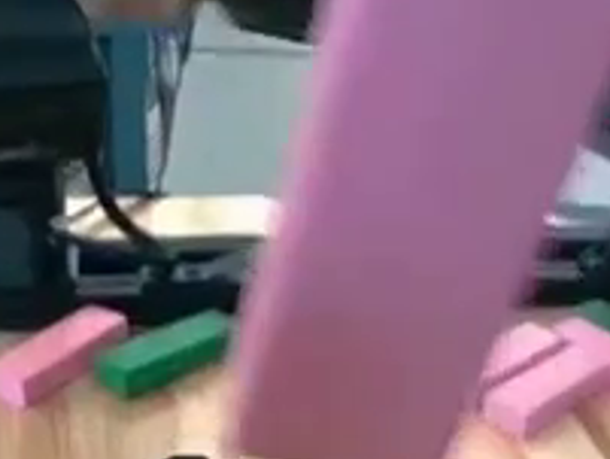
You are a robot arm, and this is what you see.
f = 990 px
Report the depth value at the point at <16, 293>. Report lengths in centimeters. 51.2 cm.
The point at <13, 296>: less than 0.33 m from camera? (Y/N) N.
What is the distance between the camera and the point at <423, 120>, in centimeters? 8.7 cm.
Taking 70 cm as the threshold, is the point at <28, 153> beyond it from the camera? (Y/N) N.
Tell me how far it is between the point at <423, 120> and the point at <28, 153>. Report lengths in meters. 0.434 m.
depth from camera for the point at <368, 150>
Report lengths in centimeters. 8.8 cm.
